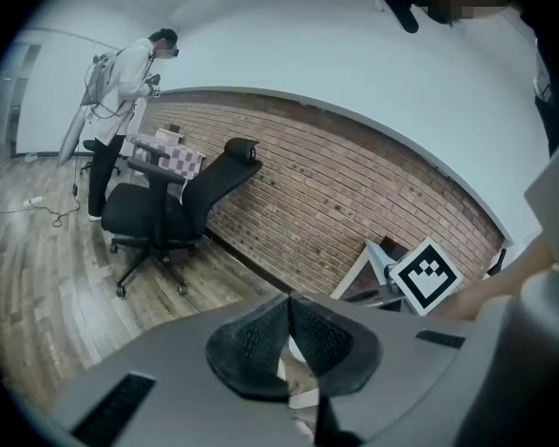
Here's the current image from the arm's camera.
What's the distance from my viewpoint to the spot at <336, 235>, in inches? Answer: 37.8
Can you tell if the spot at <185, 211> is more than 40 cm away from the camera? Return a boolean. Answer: true
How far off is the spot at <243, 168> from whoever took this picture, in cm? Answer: 83.2
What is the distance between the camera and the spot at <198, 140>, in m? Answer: 1.310
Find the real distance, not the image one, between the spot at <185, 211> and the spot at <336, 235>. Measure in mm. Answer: 1048
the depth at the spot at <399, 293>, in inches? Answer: 5.1
